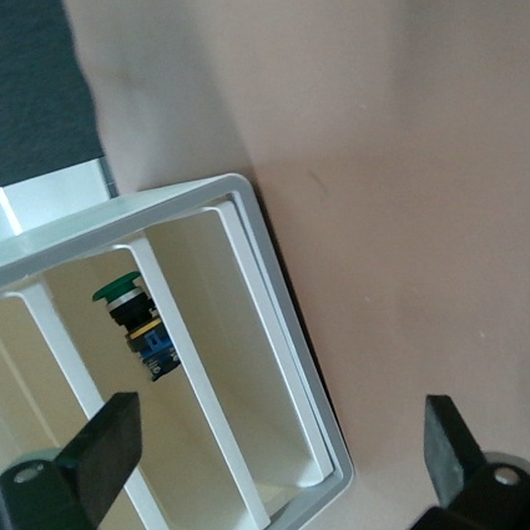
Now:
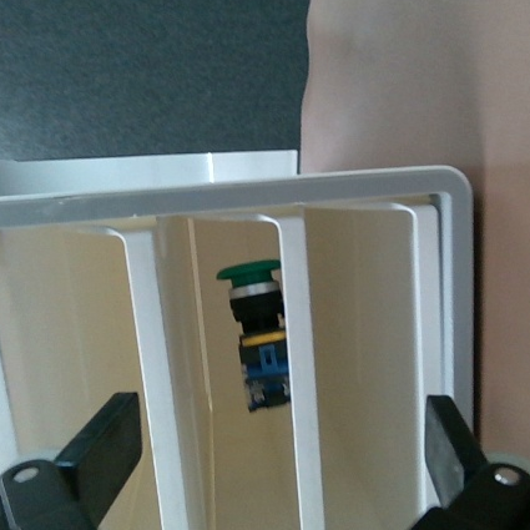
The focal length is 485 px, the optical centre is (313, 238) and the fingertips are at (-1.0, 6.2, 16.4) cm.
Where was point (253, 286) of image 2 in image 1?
[124, 295]
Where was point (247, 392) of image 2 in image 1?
[147, 369]
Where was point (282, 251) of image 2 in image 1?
[139, 264]
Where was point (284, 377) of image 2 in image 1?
[170, 348]
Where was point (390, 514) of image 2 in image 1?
[280, 423]
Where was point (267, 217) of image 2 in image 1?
[120, 245]
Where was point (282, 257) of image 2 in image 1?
[140, 268]
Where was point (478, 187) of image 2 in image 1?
[253, 181]
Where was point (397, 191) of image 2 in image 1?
[203, 199]
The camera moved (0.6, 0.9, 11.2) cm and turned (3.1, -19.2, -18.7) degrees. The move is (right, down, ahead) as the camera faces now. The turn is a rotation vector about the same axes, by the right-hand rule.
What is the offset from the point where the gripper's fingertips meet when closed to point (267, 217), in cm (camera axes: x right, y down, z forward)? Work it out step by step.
Same point in image 1: (120, 245)
Lens distortion: small
Without the rotation = (120, 245) rotated by (-3.1, 19.2, 18.7) degrees = (292, 237)
Parallax in x = 292 - 267 = 25 px
Pixels from centre = 292 - 313 = -21 px
Depth = (focal length * move right - pixels from centre * move ahead) / parallax = (485 * 0.6 - (-21) * 11.2) / 25 = (291 - (-235.2)) / 25 = 526.2 / 25 = 21.0 cm
Right of the camera = (x - centre x) * depth / focal length = (267 - 313) * 21.0 / 485 = -2.0 cm
Down from the camera = (y - centre y) * depth / focal length = (217 - 238) * 21.0 / 485 = -0.9 cm
Offset = (right, down, depth) - fingertips = (-2.0, -0.9, 21.0) - (-1.0, 6.2, 16.4) = (-1.0, -7.1, 4.6) cm
Between the fingers? no
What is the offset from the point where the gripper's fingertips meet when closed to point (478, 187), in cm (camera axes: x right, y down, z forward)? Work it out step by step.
Same point in image 1: (253, 181)
Lens distortion: small
Without the rotation = (253, 181) rotated by (-3.1, 19.2, 18.7) degrees = (432, 217)
Parallax in x = 432 - 478 = -46 px
Pixels from centre = 432 - 313 = 119 px
Depth = (focal length * move right - pixels from centre * move ahead) / parallax = (485 * 0.6 - 119 * 11.2) / (-46) = (291 - 1332.8) / (-46) = -1041.8 / (-46) = 22.6 cm
Right of the camera = (x - centre x) * depth / focal length = (478 - 313) * 22.6 / 485 = 7.7 cm
Down from the camera = (y - centre y) * depth / focal length = (187 - 238) * 22.6 / 485 = -2.4 cm
Offset = (right, down, depth) - fingertips = (7.7, -2.4, 22.6) - (-1.0, 6.2, 16.4) = (8.7, -8.6, 6.2) cm
Between the fingers? no
